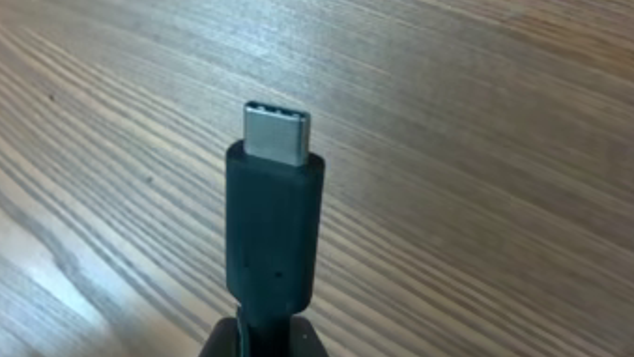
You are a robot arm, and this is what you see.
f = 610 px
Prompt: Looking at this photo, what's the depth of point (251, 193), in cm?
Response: Approximately 8.2 centimetres.

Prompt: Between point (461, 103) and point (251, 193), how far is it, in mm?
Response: Approximately 267 millimetres.

